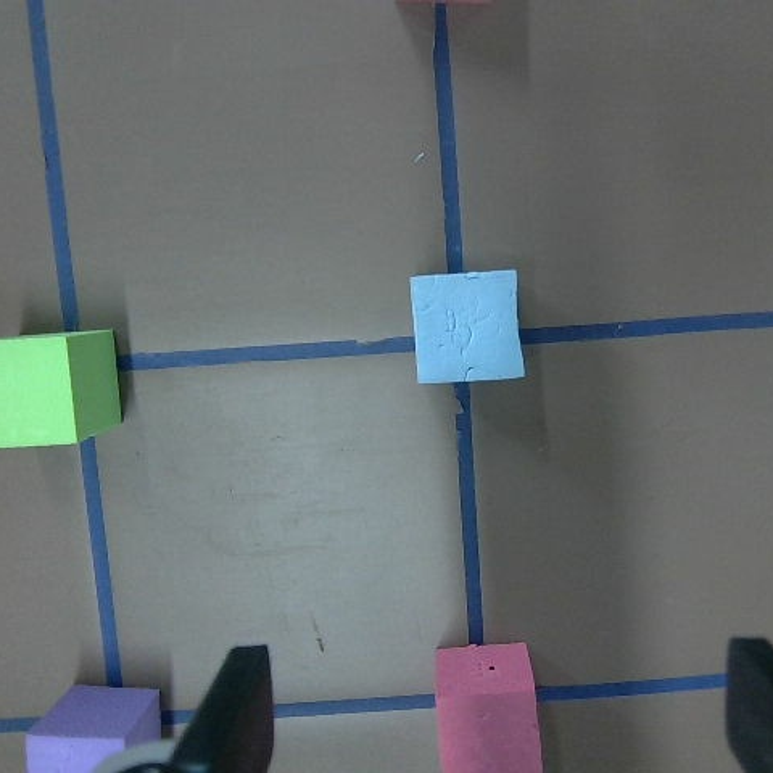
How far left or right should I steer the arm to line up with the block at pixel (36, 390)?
Left: 234 mm
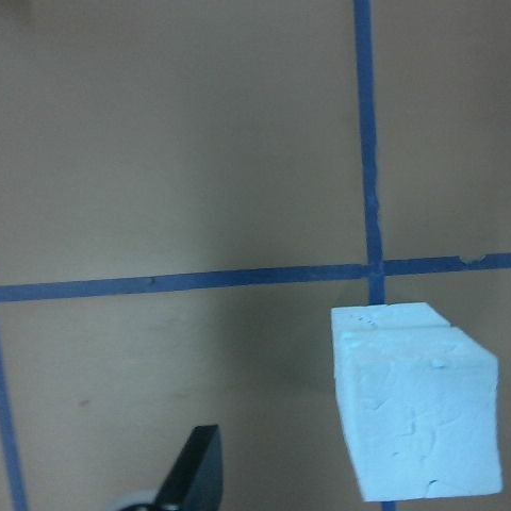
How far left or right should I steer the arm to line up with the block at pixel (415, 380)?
Right: 22 mm
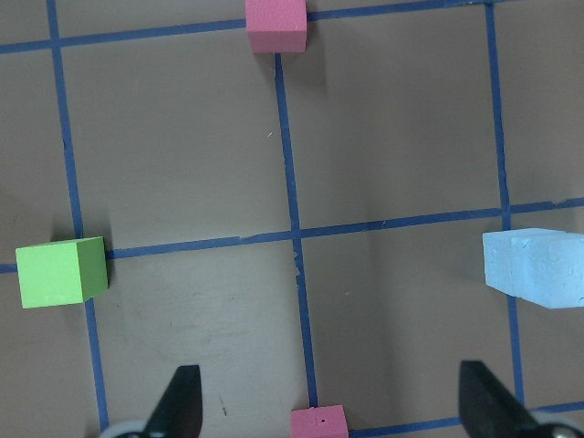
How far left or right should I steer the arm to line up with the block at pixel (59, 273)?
Left: 245 mm
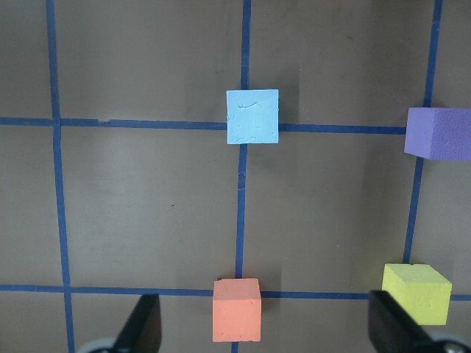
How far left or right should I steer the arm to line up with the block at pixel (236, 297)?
Left: 13 mm
